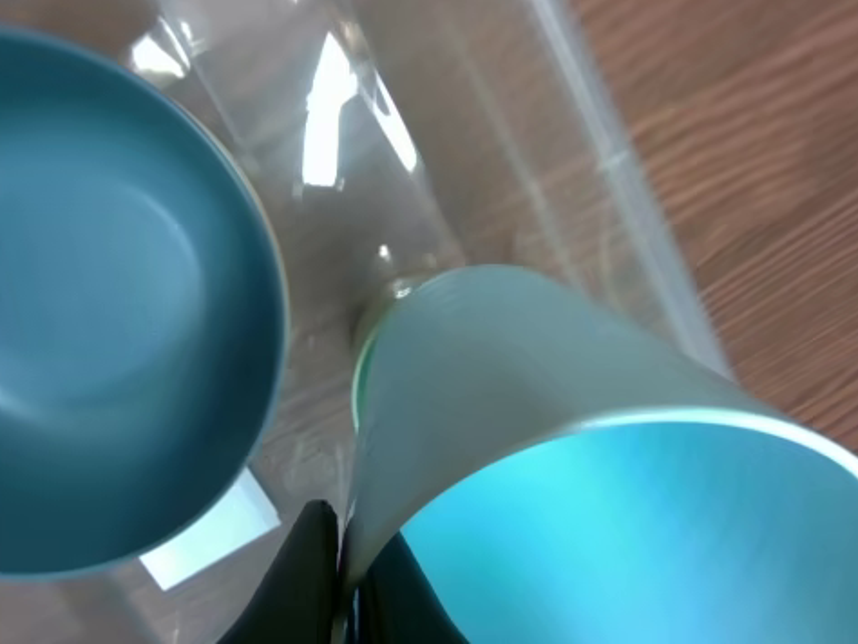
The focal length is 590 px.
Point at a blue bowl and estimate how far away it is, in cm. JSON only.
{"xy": [29, 319], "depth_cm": 24.2}
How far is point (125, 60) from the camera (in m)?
0.251
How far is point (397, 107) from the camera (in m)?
0.261
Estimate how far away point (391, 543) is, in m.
0.077
